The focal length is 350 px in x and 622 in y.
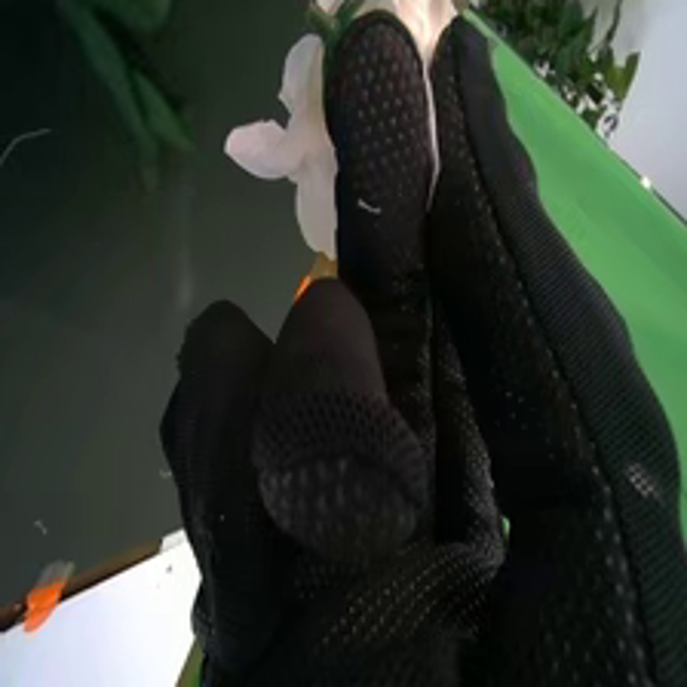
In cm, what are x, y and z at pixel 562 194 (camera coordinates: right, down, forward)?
(76.6, -29.2, 122.0)

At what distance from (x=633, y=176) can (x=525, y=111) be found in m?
0.362

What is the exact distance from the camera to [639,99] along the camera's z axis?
254.3cm

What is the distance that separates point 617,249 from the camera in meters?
1.167

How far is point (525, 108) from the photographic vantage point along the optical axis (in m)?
1.277

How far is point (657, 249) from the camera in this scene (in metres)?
1.130

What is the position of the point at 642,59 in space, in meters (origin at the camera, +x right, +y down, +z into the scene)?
(2.132, -1.141, 2.481)

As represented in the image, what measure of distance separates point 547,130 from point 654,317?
1.632 ft

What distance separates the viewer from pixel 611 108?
8.505 feet

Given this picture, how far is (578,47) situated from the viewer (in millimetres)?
2568

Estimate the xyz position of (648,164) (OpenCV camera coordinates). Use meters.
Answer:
(2.302, -0.760, 2.621)

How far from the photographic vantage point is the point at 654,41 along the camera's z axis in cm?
243.0

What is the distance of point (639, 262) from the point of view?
3.770ft

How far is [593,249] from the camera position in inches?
46.88
